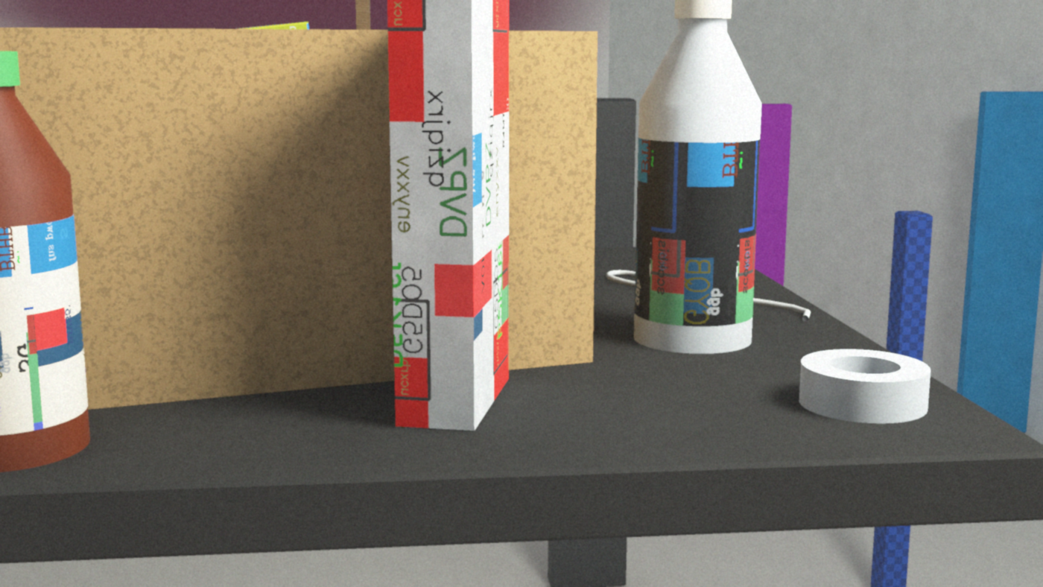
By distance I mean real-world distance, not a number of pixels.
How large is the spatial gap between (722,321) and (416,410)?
204mm

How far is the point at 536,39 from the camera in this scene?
588mm

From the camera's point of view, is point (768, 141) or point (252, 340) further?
point (768, 141)

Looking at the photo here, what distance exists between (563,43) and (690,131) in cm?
8.5

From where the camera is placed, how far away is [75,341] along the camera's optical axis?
1.592 ft

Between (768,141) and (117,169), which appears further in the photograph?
(768,141)

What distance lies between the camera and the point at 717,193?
63.3 centimetres

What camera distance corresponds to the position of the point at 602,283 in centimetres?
84.1

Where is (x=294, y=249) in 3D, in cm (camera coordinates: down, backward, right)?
(-2.1, -56.7, -10.7)

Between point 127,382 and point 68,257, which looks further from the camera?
point 127,382

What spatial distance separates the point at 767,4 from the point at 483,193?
4004mm

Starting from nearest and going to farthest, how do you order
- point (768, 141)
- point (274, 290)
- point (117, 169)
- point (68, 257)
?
point (68, 257), point (117, 169), point (274, 290), point (768, 141)

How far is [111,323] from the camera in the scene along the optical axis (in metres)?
0.55

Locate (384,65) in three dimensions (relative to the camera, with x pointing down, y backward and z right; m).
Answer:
(-0.107, -0.565, -0.064)

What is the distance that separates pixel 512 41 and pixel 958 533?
2.33m

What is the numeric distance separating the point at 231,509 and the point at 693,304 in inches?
11.24

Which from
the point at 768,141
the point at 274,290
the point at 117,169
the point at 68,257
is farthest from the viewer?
the point at 768,141

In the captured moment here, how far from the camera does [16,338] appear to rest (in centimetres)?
46.1

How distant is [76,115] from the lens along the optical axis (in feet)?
1.72

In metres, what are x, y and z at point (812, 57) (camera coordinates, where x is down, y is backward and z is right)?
(-0.798, -4.068, 0.985)

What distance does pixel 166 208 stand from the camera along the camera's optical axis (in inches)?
21.39

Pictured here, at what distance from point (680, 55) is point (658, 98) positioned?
0.03m

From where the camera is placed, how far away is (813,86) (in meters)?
4.08
